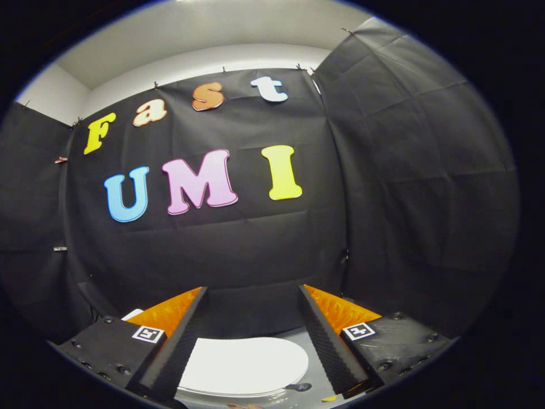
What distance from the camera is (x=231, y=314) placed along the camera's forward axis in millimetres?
769

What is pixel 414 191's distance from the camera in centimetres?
56.4

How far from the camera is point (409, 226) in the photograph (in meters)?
0.60

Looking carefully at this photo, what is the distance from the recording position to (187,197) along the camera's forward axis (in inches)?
31.71

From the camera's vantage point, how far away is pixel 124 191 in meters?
0.78

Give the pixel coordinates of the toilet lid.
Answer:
(243, 363)

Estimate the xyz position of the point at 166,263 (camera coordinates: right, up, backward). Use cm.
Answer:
(-51.4, -32.9, -76.3)

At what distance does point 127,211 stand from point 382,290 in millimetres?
1371

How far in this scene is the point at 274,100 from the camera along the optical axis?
92.4 cm

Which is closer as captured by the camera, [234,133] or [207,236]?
[207,236]

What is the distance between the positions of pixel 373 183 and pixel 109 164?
1.45 metres

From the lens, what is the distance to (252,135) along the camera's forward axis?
2.881 ft

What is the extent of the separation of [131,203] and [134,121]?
2.081 feet

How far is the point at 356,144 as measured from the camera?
80.9 cm

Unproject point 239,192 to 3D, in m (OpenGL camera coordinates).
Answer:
(-0.149, 0.061, -0.832)

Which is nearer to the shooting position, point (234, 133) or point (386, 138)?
point (386, 138)

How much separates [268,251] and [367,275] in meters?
0.53

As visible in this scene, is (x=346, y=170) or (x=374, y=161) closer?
(x=374, y=161)
